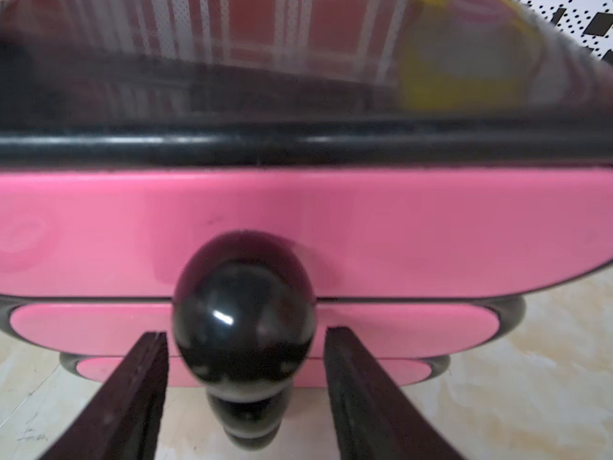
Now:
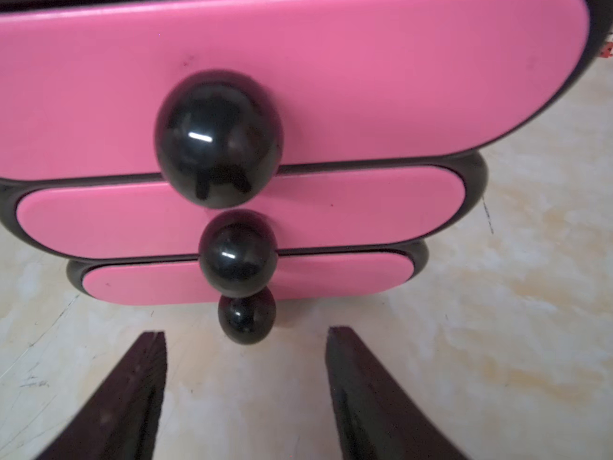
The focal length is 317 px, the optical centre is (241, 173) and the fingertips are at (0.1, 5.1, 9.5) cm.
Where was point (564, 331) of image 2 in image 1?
[564, 389]
